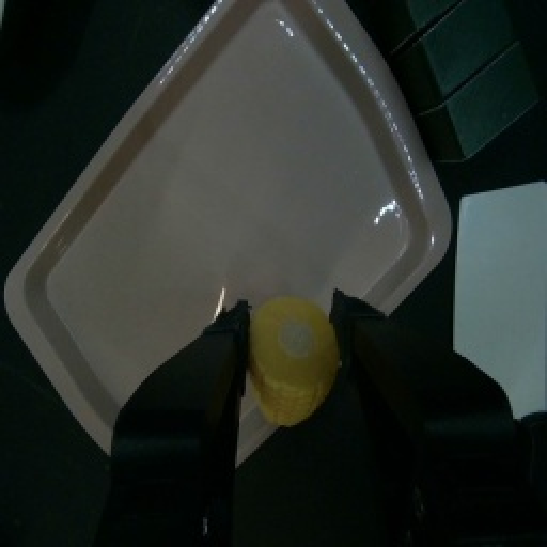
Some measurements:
**the depth at the spot at x=223, y=223? Round it.**
17cm

**Could you estimate how far the spot at x=456, y=381 is from the camera? Round it.**
8cm

**How far does the camera sit from the spot at x=184, y=174? Round it.**
17cm

**Measure the straight-line distance from the spot at x=152, y=295 to the spot at x=223, y=223. Round it.**
5cm

**Of the spot at x=263, y=150 and the spot at x=308, y=439, which lies nearer to the camera?**
the spot at x=263, y=150

**Under 8cm from the camera, the spot at x=152, y=295? Reply YES or NO.**
NO

**Report the depth value at the spot at x=152, y=248. Round it.**
17cm

**How far is the spot at x=263, y=150 located from the spot at x=308, y=439? Round it.**
12cm

